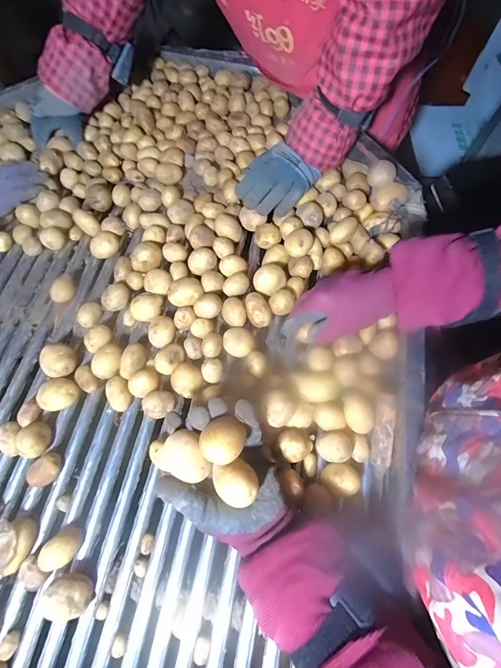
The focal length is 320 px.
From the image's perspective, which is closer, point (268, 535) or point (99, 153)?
point (268, 535)

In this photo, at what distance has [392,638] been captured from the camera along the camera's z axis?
26.9 cm

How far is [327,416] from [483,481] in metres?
0.226

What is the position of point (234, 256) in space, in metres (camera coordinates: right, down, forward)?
(-0.026, -0.124, 0.518)

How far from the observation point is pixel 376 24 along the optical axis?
386 millimetres

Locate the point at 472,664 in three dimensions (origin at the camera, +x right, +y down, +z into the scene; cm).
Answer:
(13.1, 19.5, 19.0)

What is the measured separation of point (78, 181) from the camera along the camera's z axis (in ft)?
2.037

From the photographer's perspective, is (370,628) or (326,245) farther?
(326,245)

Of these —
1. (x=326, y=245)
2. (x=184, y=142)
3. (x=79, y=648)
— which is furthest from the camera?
(x=184, y=142)

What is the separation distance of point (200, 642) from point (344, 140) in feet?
2.348

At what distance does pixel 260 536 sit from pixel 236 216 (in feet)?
1.571

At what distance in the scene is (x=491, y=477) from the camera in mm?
205

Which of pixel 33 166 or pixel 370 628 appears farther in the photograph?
pixel 33 166

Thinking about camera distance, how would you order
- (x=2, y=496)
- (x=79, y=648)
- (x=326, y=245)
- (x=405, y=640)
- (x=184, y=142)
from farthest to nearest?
(x=184, y=142)
(x=326, y=245)
(x=2, y=496)
(x=79, y=648)
(x=405, y=640)

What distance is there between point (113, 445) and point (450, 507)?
1.354 feet

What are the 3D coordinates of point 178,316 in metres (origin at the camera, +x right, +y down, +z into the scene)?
(-0.108, -0.027, 0.487)

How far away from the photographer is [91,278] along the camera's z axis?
0.568 meters

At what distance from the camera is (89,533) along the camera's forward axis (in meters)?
0.412

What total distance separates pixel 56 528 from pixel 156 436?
0.158 m

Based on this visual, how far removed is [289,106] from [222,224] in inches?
14.11

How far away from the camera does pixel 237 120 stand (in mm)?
659

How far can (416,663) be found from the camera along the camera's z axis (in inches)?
10.08

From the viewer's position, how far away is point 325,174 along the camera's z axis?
22.92 inches
